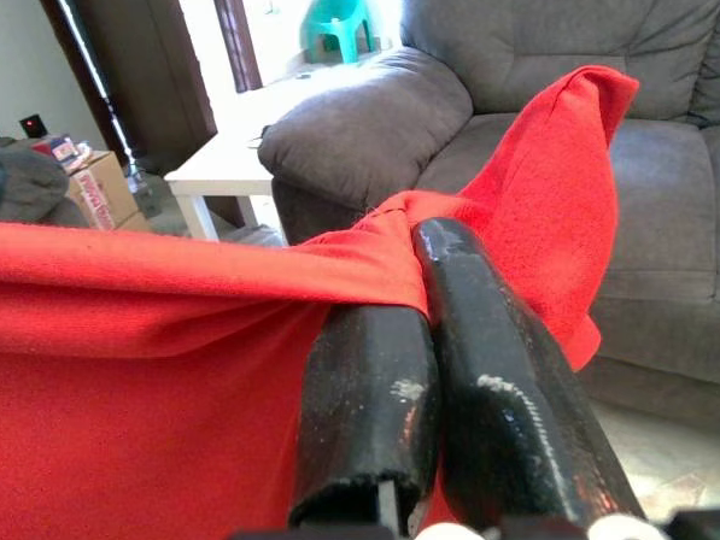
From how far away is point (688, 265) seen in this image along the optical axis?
2.272 ft

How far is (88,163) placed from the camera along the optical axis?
1200 mm

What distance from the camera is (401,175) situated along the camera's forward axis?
2.738 feet

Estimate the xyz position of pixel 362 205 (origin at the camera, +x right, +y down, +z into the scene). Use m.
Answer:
(0.003, -0.109, 0.819)

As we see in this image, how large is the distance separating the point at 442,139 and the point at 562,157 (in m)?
0.91

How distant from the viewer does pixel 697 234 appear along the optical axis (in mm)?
711

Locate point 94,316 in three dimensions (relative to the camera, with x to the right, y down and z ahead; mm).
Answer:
(-38, 7, 69)

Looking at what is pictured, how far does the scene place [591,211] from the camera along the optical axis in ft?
0.32

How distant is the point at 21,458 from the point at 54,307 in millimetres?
74

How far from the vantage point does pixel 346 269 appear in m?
0.07

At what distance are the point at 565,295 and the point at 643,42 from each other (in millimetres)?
1131

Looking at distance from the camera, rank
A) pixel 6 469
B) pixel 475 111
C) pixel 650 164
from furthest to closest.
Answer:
1. pixel 475 111
2. pixel 650 164
3. pixel 6 469

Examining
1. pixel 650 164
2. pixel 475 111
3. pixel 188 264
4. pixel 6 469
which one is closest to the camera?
pixel 188 264

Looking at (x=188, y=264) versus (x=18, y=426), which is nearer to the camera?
(x=188, y=264)

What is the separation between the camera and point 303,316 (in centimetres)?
8.0

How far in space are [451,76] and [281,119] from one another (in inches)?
18.03

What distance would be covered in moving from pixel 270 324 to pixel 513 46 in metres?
1.15

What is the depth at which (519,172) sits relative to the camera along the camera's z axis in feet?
0.34

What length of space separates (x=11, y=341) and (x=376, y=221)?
0.208ft

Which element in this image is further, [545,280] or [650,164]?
[650,164]

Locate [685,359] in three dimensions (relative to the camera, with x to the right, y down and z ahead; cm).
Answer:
(48.8, 13.5, 73.1)

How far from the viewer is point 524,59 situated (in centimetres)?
106.1
